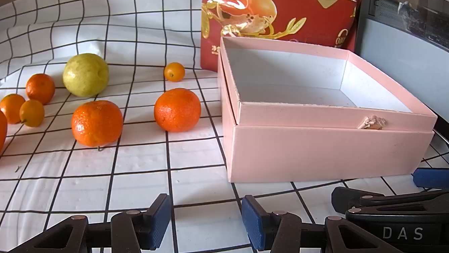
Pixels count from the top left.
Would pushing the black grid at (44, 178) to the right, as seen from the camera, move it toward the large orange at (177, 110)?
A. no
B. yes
B. yes
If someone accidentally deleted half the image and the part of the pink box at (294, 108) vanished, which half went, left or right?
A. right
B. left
A. right
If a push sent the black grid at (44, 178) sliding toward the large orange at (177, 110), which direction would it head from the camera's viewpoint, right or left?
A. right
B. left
A. right
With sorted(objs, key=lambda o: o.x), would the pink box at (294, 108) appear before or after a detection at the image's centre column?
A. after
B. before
A. after
